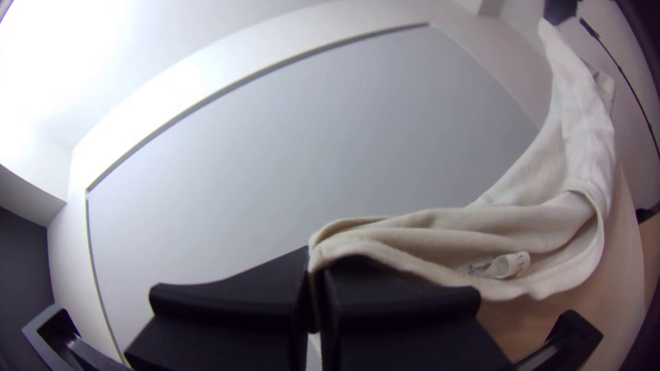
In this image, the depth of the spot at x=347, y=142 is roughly 67.9 cm.
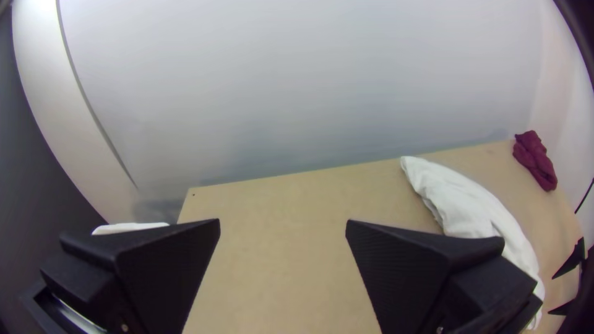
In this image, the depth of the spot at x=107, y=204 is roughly 86.1 cm.
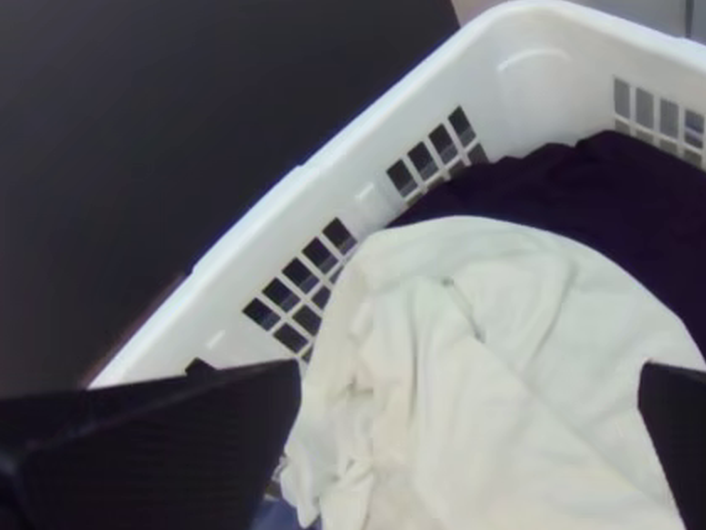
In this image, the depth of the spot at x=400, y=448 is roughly 34.1 cm.
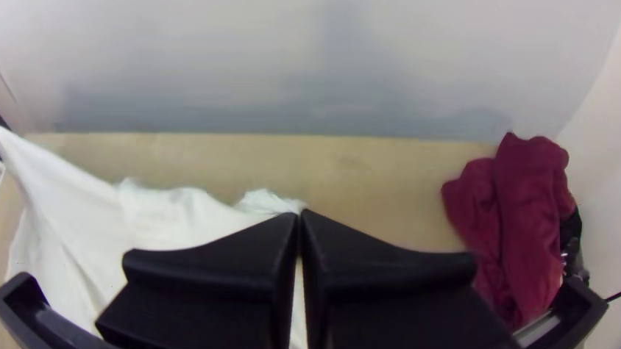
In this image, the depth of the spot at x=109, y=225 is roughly 25.5 cm.
